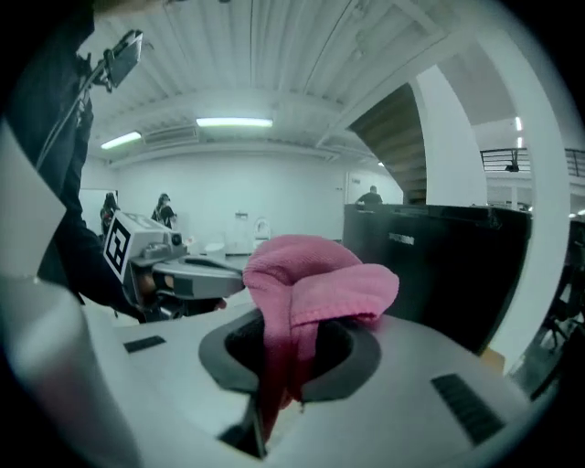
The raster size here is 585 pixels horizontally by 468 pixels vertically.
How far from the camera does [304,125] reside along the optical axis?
2341 millimetres

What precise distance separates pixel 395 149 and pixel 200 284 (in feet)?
9.692

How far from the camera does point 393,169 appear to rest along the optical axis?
2.227 m

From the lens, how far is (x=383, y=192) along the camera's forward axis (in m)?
3.884

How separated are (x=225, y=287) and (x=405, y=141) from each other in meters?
2.798

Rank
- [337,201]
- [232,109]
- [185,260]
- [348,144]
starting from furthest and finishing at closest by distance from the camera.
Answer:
[337,201]
[348,144]
[232,109]
[185,260]

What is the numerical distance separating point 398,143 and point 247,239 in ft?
12.148

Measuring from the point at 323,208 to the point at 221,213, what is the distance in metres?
2.607

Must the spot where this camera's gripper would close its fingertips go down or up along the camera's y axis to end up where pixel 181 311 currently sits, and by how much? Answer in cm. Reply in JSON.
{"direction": "down", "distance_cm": 5.6}

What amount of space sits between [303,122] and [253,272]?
3005mm

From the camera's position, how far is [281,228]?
11.472 ft

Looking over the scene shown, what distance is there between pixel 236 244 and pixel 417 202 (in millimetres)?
4404

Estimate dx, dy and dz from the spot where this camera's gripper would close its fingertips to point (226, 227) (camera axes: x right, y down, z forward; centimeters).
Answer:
(-156.4, -14.6, 309.0)

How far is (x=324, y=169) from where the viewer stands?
3.446 metres

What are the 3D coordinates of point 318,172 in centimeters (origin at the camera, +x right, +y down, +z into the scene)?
(73.8, -154.5, 342.9)

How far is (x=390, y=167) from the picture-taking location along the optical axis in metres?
2.242

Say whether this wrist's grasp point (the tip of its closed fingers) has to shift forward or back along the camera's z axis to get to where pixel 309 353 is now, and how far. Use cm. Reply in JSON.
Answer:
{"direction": "back", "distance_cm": 3.7}

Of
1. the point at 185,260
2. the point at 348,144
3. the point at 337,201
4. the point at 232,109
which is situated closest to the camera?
the point at 185,260

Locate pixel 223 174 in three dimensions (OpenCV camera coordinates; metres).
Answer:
(-1.596, -1.356, 2.968)

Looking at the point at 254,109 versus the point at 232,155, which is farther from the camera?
the point at 232,155

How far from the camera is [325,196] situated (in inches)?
141.89

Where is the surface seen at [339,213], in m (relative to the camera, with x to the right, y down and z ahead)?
(1.398, -0.500, 3.784)

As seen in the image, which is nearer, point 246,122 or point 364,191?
point 246,122

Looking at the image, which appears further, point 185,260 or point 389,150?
point 389,150

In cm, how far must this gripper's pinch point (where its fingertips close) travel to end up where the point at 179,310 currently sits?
15.3

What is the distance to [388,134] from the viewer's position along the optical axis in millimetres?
1702

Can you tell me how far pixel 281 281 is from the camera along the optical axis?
3.52 inches
